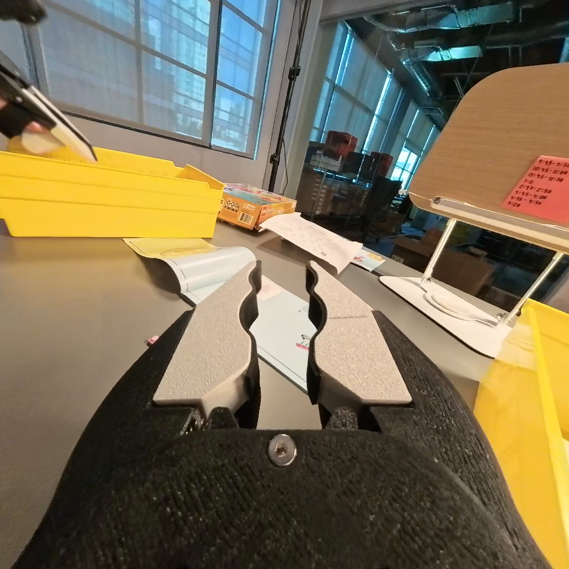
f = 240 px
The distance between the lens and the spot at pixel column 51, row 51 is 190.5 cm.
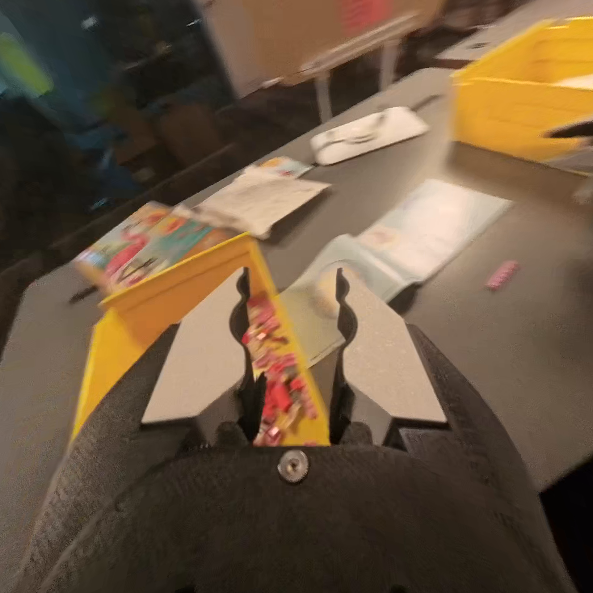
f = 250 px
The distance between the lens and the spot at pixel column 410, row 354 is 8.1 cm.
